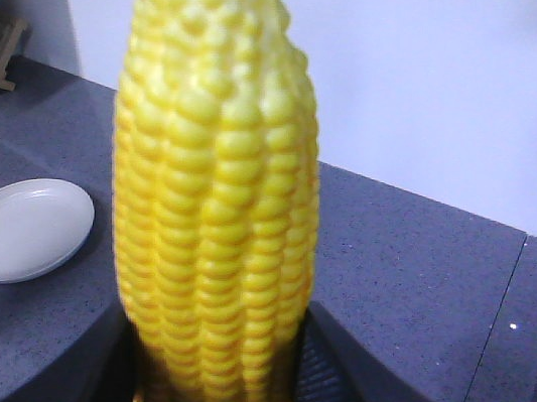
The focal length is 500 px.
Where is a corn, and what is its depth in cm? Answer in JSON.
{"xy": [215, 154], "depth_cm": 7.7}
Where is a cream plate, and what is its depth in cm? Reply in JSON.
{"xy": [24, 228], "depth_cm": 73.5}
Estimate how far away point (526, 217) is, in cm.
64.2
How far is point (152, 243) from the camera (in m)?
0.087
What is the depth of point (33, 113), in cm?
97.2
